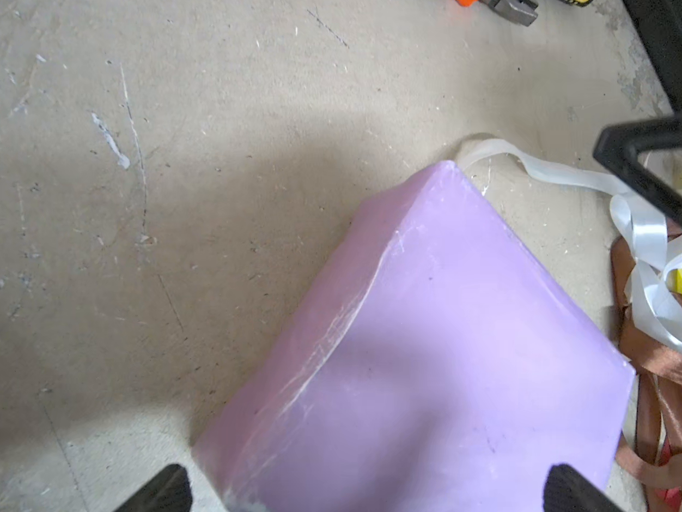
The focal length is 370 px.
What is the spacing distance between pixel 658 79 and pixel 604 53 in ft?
0.313

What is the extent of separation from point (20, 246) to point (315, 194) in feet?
0.409

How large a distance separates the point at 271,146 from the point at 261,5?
0.266 feet

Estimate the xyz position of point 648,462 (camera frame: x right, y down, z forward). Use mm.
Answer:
(231, 145, 246)

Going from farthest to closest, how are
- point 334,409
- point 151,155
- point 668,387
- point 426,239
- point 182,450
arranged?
point 668,387, point 151,155, point 182,450, point 426,239, point 334,409

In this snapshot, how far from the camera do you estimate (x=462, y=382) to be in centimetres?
12.1

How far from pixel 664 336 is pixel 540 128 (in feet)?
0.591

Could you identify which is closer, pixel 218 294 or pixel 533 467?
pixel 533 467

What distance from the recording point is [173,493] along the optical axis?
89 mm

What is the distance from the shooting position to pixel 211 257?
0.582ft

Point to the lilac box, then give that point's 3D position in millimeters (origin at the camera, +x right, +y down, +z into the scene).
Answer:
(417, 381), at (25, 38, 115)

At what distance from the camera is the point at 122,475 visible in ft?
0.477

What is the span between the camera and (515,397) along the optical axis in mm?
128

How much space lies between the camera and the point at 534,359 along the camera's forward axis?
13.5 centimetres

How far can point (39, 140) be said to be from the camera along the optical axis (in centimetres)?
16.5

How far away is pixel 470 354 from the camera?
0.407 feet

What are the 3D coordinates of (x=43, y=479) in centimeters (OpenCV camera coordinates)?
(-10.7, 7.6, 13.8)

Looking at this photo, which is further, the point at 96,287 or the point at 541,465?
the point at 96,287
